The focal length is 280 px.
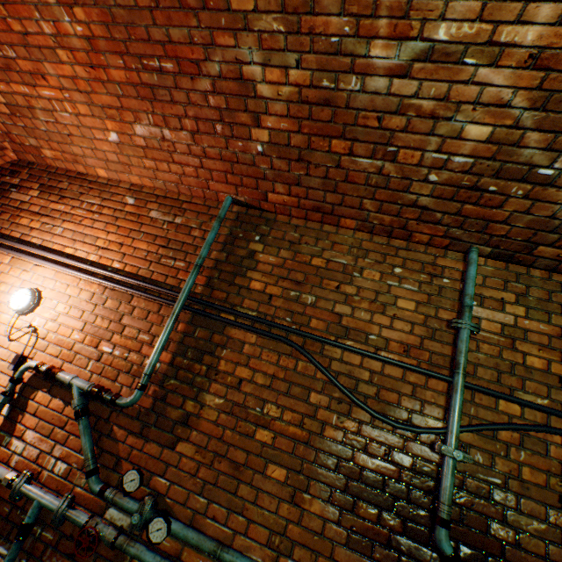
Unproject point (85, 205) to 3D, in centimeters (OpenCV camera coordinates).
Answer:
(-218, -85, 313)

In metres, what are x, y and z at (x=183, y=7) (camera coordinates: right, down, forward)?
(-0.56, -1.58, 1.63)

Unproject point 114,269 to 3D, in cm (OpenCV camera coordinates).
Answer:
(-164, -12, 277)

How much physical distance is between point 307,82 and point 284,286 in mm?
1490

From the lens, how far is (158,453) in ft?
6.92

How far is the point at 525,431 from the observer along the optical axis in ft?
6.20

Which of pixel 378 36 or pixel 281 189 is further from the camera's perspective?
pixel 281 189

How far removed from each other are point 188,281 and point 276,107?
1545 mm

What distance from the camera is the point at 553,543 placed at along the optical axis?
5.49 feet

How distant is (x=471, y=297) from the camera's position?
2160 millimetres

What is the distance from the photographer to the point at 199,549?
6.12ft

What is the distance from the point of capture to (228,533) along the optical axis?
1.88 meters

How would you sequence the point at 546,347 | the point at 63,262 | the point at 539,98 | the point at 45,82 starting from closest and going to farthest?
the point at 539,98
the point at 546,347
the point at 45,82
the point at 63,262

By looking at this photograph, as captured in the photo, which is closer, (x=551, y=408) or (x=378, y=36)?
(x=378, y=36)

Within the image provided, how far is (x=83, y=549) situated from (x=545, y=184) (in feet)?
12.8

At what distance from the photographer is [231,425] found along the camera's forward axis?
212cm

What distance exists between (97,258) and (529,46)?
3.49 meters

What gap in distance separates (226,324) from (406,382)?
1483 mm

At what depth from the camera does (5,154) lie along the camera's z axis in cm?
347

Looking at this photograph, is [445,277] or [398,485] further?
[445,277]

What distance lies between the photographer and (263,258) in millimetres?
2613

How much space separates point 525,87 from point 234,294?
2.27m

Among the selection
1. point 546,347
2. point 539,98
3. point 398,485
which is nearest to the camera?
point 539,98
